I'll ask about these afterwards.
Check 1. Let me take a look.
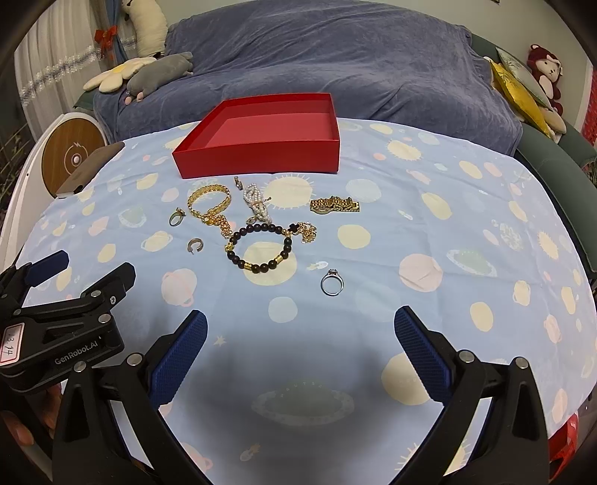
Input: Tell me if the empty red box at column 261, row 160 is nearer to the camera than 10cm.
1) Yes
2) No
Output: 2
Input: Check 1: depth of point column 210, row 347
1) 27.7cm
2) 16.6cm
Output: 2
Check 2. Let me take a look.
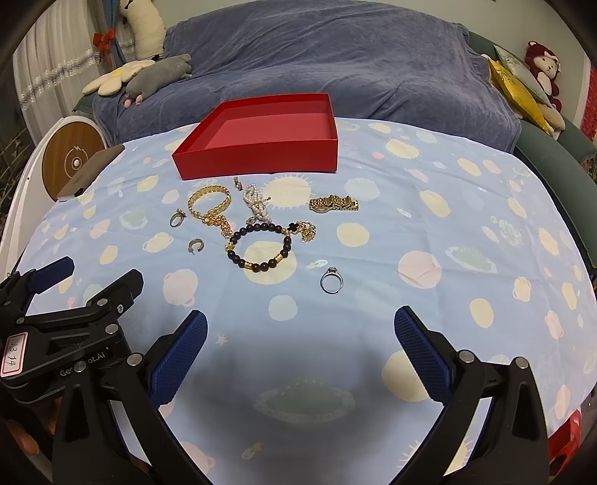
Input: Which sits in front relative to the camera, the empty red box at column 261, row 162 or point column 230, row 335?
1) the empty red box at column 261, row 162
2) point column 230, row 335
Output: 2
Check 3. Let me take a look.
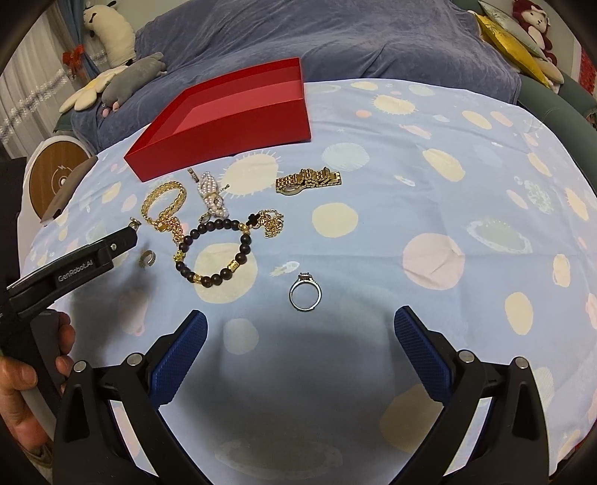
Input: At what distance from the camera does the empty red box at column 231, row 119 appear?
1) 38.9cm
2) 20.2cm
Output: 2
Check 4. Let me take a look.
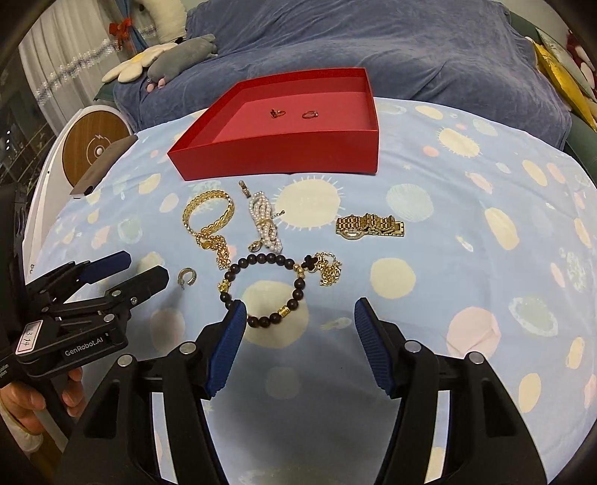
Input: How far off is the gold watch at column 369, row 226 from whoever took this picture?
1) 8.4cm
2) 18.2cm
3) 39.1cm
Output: 2
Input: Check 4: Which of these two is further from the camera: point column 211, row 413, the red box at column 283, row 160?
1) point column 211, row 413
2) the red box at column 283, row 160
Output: 2
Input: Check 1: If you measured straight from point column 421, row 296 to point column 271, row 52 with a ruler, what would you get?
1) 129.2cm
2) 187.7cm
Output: 1
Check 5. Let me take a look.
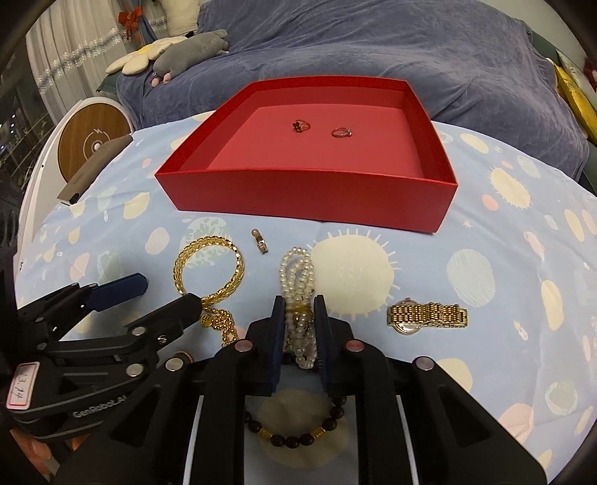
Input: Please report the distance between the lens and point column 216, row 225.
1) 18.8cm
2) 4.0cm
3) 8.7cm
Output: 1
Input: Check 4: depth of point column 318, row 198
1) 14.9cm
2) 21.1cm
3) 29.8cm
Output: 2
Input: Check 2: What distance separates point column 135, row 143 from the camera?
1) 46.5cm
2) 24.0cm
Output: 1
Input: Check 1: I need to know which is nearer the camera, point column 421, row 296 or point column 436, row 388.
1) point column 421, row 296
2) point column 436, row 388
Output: 2
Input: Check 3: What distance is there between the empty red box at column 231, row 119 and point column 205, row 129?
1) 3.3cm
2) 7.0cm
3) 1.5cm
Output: 1
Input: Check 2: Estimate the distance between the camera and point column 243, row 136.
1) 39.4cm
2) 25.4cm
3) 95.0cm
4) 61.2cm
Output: 1
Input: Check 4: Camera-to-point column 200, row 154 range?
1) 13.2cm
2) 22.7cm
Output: 2
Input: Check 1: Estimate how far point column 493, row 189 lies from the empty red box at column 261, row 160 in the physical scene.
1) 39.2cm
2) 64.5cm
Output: 1
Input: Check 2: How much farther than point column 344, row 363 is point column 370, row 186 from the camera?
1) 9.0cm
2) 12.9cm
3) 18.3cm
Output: 2
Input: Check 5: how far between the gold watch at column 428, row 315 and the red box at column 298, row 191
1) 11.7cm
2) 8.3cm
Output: 1
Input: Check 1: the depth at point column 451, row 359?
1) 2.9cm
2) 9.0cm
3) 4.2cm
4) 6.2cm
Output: 4
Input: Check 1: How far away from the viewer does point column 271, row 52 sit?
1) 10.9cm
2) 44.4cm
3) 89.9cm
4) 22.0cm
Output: 3
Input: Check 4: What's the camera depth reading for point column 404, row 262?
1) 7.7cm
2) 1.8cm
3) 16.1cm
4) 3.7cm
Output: 3
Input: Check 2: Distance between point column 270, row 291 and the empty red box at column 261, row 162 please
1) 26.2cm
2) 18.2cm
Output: 2
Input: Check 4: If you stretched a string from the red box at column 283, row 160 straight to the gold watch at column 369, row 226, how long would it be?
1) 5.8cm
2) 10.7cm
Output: 2
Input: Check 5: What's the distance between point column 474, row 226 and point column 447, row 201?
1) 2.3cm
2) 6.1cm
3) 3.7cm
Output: 2
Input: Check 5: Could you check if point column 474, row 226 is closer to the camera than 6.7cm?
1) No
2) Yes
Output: 1
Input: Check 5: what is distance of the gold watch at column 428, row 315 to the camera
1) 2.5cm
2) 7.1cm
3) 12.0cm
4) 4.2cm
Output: 3
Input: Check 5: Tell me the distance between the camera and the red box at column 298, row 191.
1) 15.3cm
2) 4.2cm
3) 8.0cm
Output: 1
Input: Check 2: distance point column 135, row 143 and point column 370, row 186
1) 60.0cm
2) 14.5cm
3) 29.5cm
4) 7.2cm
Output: 1
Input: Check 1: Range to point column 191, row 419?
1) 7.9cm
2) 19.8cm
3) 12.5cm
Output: 3
